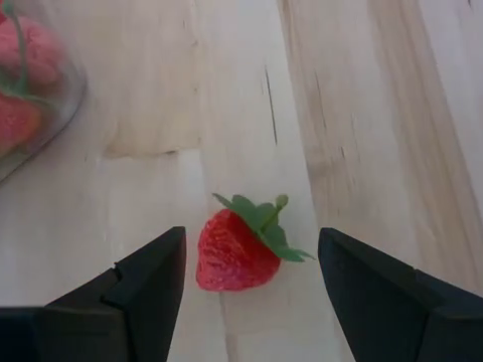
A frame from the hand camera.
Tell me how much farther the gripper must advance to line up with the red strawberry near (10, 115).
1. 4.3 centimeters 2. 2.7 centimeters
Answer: 2
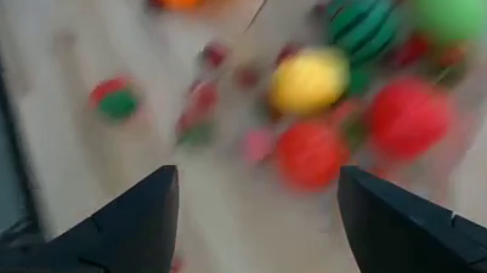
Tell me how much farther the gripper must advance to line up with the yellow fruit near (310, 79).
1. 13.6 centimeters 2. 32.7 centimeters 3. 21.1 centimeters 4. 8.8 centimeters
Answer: 3
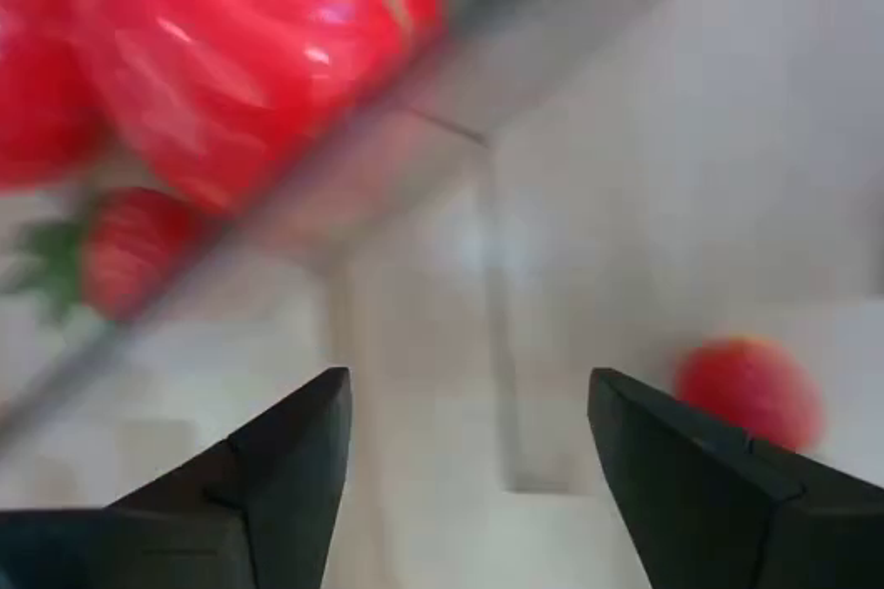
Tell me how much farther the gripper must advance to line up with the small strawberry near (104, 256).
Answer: 1.3 centimeters
